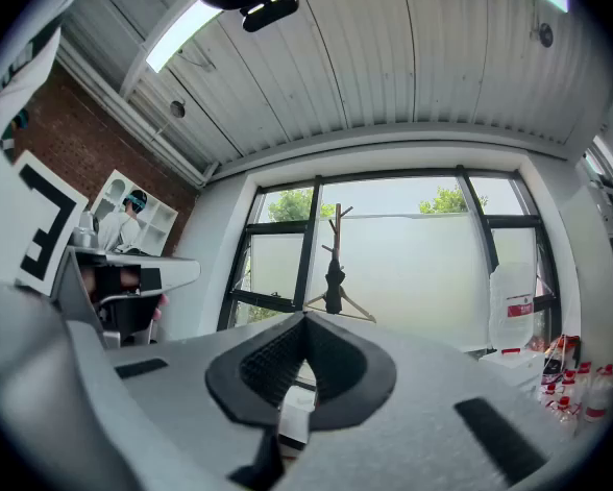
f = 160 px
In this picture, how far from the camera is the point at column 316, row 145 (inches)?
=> 60.7 in
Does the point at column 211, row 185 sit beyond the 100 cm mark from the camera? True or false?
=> True
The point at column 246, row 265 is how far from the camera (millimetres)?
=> 1930 mm
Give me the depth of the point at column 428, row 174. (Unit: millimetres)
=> 1371 mm
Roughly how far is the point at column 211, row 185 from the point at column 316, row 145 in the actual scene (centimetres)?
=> 193.5 cm
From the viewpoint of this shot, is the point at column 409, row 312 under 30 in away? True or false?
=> False
